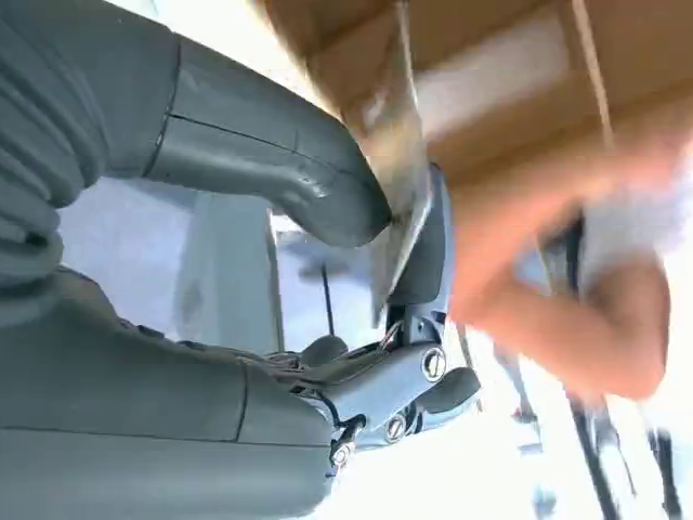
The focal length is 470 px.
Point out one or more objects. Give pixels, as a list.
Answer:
- thin card (402, 163)

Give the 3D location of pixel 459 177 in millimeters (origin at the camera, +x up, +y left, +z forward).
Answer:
(41, -56, 226)

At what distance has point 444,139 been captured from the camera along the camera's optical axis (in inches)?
8.26

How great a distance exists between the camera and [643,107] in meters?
0.185

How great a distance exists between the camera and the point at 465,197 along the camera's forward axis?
0.223 m

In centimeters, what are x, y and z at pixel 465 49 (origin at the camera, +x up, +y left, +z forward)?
(8.3, -4.7, 18.2)

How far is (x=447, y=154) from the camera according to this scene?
0.710 ft

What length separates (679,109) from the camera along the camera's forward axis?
180 mm

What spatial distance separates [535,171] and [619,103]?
0.043m

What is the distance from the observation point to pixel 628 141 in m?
0.189

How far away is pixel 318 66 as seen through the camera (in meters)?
0.189

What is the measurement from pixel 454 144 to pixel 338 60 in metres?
0.064

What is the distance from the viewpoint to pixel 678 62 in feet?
0.563

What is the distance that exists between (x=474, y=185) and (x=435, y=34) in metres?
0.072
